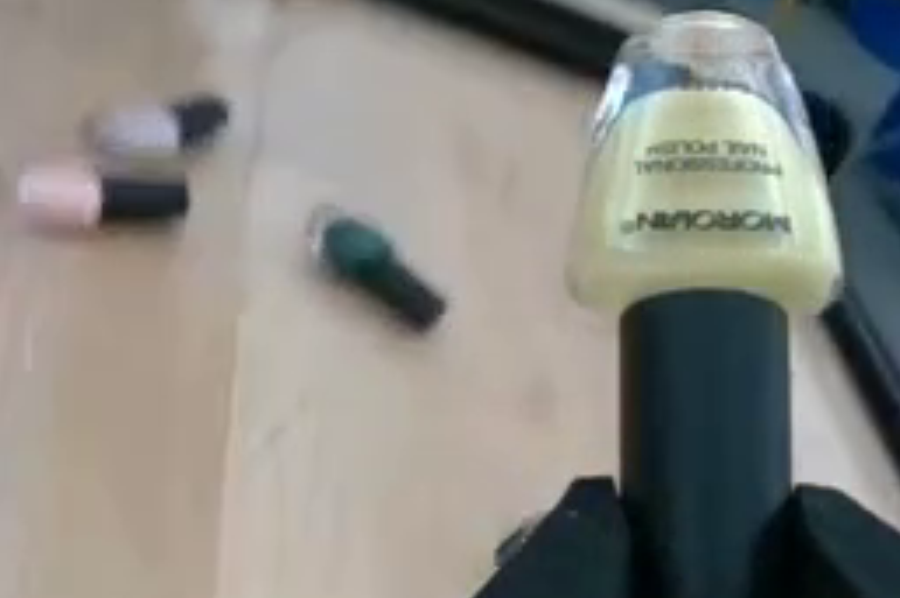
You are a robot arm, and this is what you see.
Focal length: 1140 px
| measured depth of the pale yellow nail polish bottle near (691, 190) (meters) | 0.109 |
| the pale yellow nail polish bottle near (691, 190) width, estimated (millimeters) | 23 |
